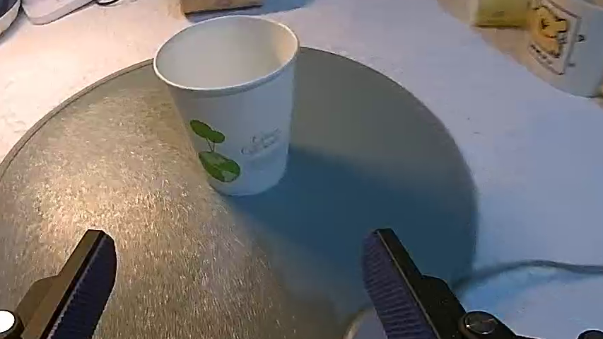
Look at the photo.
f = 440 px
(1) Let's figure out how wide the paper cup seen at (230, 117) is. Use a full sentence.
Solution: The breadth of the paper cup seen at (230, 117) is about 5.9 centimetres.
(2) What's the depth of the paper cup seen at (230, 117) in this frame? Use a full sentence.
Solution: The depth at the paper cup seen at (230, 117) is 20.3 centimetres.
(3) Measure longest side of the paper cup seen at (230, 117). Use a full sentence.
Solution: At its longest, the paper cup seen at (230, 117) measures roughly 9.6 centimetres.
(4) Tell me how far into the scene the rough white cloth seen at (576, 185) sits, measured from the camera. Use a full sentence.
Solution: The distance between the lens and the rough white cloth seen at (576, 185) is 21.5 centimetres.
